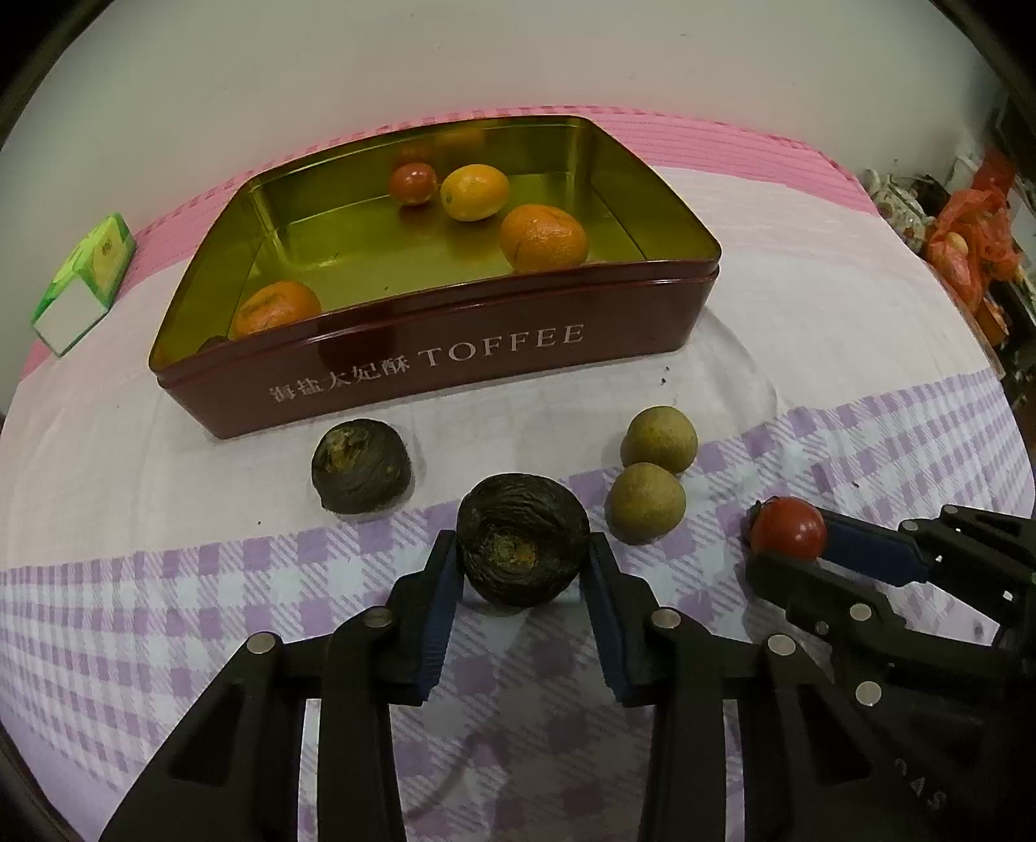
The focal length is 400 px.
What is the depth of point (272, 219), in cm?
20.6
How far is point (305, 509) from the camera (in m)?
0.131
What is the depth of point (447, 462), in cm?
14.1
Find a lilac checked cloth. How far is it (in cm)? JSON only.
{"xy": [523, 747], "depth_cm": 9.6}
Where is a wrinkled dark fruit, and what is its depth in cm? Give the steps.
Position in the image: (523, 530)
Endpoints: (517, 606), (527, 474)
Size in pixels = sqrt((527 - 517)^2 + (606 - 474)^2) = 132 px
Physical size: about 3.7 cm
Depth = focal length * physical size / size in pixels = 400 * 3.7 / 132 = 11.2 cm
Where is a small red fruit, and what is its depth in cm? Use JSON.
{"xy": [789, 527], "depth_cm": 10.7}
